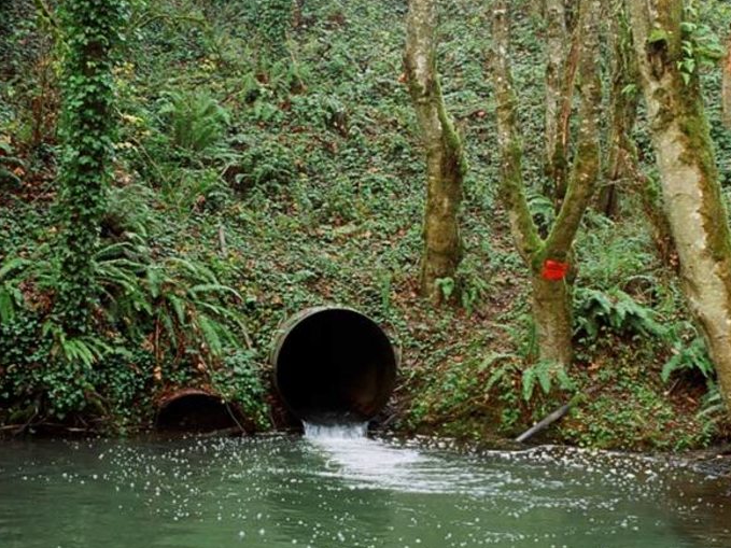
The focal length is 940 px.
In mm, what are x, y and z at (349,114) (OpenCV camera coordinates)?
(-381, -3632, 21639)

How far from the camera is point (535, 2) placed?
2595 centimetres

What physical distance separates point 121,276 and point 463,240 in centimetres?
645

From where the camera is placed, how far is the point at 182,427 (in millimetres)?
12403

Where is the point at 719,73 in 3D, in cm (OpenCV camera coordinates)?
(894, -506, 2458)

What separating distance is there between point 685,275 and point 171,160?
11.7 metres

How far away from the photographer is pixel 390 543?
719cm

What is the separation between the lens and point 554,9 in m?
17.1

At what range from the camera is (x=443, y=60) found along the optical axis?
2471 centimetres

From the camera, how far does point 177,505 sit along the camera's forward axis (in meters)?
8.08

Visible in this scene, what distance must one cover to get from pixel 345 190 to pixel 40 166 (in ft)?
20.4

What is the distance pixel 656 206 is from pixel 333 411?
590 centimetres

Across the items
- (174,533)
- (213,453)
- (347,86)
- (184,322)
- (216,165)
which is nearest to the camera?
(174,533)

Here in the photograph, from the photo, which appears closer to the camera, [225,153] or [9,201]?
[9,201]

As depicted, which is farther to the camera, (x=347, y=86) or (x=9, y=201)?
(x=347, y=86)

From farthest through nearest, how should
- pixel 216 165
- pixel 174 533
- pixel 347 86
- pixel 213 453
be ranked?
pixel 347 86 → pixel 216 165 → pixel 213 453 → pixel 174 533

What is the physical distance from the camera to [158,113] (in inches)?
735

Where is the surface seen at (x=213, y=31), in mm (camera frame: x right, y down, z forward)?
(-3716, -5913, 23008)

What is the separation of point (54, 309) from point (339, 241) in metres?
6.42

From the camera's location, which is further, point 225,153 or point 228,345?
point 225,153

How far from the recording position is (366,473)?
10055 mm

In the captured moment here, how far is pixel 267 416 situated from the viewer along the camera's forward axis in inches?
506

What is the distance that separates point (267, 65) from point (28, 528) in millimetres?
16690
